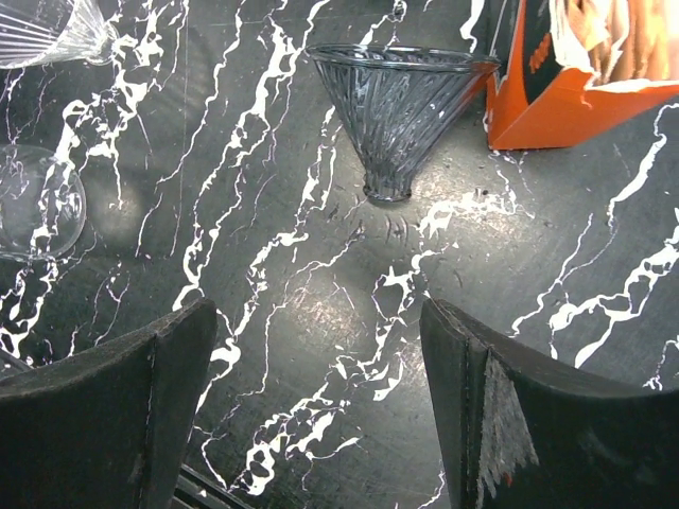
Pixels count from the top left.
Estimate how far from the lens the coffee filters near (607, 28) is. I need it in cm. No need to be exact.
=> 15
Next: pixel (283, 104) or the orange box near (552, 112), which is closer to the camera?
=> orange box near (552, 112)
Please report the distance between the lens and pixel (11, 327). I need it in cm. No need to be exact.
=> 34
Need to know how much deeper pixel (51, 152) is than pixel (550, 84). I need it in cm. No need to be exact.
=> 17
What depth does the camera see pixel (249, 392) at, in cm? No need to be exact.
=> 31
Pixel (189, 222) — depth, in cm? No need to be exact.
=> 31
I need the actual distance from pixel (51, 152) to the coffee filters near (607, 28), not the on-screen one. I need it in cm. No need to be exact.
=> 37
How far does pixel (244, 68) lie from the point of view of this shot, in cm? No need to be exact.
=> 30
